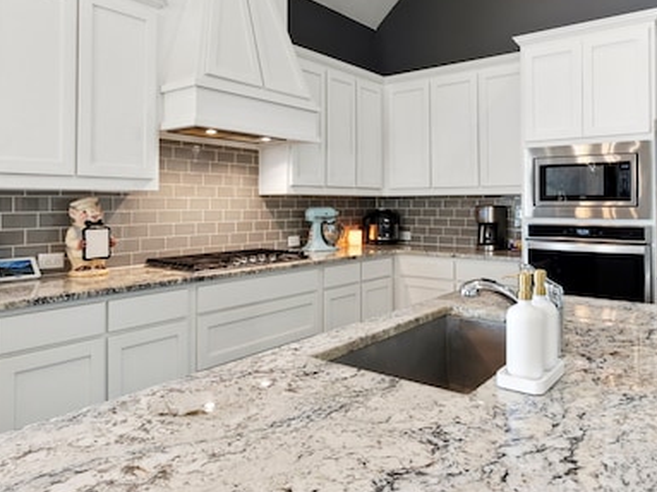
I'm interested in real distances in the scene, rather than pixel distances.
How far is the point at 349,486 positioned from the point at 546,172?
3.00m

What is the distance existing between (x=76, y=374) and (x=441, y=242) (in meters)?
3.04

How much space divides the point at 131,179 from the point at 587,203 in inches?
102

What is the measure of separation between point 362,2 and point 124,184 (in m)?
2.89

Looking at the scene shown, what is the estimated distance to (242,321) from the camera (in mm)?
2932

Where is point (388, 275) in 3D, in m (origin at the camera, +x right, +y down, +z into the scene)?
(0.46, 0.21, 4.02)

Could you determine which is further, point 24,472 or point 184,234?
point 184,234

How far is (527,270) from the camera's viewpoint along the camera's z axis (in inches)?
42.0

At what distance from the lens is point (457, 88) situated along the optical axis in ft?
13.1

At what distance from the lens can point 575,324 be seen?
5.10 feet

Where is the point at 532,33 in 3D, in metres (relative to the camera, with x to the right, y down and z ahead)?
(1.45, -1.52, 3.59)

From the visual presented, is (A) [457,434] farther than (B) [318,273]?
No

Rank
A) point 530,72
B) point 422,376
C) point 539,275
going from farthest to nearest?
point 530,72 > point 422,376 > point 539,275

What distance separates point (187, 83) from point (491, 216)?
95.8 inches

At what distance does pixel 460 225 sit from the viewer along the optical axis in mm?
4370

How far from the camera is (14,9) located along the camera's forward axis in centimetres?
221

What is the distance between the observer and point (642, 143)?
291cm

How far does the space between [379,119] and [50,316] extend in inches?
117

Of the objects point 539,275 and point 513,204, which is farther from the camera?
point 513,204

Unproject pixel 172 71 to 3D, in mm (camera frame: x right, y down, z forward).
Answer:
(-827, -936, 2799)

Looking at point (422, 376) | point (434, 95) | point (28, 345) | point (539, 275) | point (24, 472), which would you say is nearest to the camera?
point (24, 472)

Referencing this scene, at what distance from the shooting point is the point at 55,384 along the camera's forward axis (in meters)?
2.19

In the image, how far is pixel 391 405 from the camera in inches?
38.9
